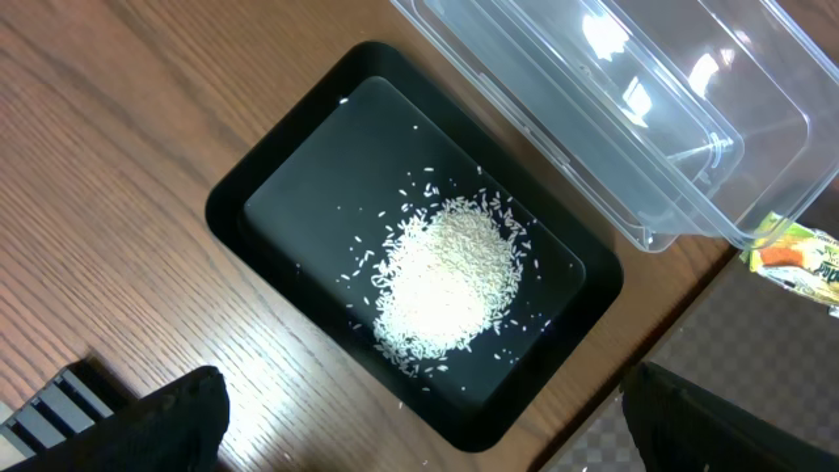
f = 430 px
Compute the lateral displacement of the snack wrapper from the center of the fingertips.

right 319 millimetres

How far do the arm's fingertips sit from the black tray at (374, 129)?

283 millimetres

Along the tool's pointing axis, how far past the tip is the snack wrapper?

243 millimetres

